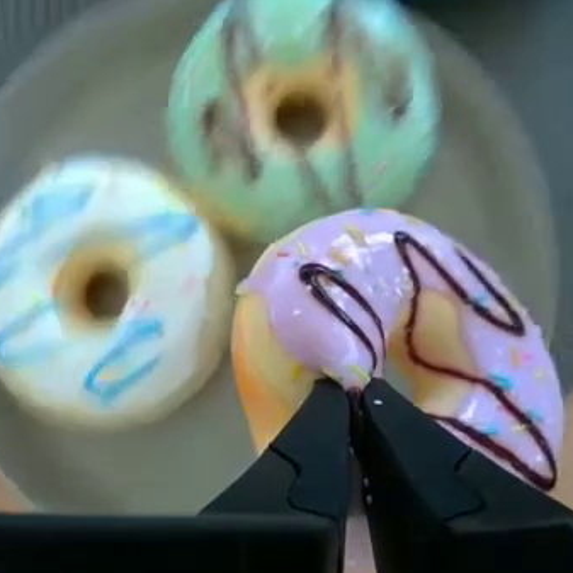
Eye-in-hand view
**Question:** Splitting the image down the middle, would the left piece hold more or less of the pink donut at (414, 346) than the right piece?
**Answer:** Less

**Question:** If the photo were rotated 90 degrees clockwise, which would be further left: the cream donut at (94, 288) or the green donut at (298, 114)?
**Answer:** The cream donut

**Question:** If the pink donut at (414, 346) were shoved straight toward the cream donut at (94, 288), which way would it slide in the camera's view, left or right?
**Answer:** Left

**Question:** If you stuck a marker halfway between the green donut at (298, 114) and the cream donut at (94, 288), which side of the marker would the green donut at (298, 114) be on, left or right?
**Answer:** Right

